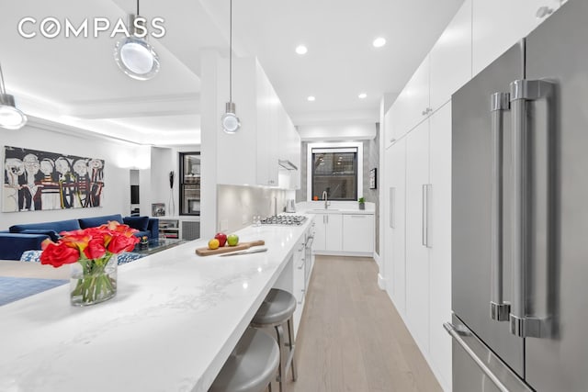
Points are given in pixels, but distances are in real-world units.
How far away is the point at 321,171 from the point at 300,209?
40.5 inches

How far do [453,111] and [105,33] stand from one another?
123 inches

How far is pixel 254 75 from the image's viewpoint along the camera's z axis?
90.1 inches

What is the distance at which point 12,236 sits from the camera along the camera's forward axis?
368 cm

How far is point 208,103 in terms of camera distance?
233 cm

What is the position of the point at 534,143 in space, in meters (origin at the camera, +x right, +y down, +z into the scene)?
(0.62, -0.14, 0.69)

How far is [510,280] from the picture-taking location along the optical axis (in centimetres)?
77

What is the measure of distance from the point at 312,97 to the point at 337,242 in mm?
2854

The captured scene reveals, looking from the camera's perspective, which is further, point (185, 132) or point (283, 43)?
point (185, 132)

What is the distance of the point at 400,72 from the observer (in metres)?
3.31

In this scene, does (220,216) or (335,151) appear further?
(335,151)

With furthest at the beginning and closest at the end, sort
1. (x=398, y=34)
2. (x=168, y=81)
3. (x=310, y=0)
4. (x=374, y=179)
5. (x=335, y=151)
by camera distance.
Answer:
(x=335, y=151), (x=374, y=179), (x=168, y=81), (x=398, y=34), (x=310, y=0)

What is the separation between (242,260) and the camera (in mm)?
1568

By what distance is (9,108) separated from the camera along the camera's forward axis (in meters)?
2.04

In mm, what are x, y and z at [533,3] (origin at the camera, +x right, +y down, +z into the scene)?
(857, -691, 951)

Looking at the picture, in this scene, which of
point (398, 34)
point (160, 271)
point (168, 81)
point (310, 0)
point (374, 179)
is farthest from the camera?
point (374, 179)

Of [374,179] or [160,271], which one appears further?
[374,179]

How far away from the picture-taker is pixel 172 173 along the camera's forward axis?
736cm

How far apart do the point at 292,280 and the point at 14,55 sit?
3.92 metres

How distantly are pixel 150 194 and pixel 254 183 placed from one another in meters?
5.86

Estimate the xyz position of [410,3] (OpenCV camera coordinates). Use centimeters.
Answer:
(93, -155, 213)

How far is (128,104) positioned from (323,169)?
159 inches

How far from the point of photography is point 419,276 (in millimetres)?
2146
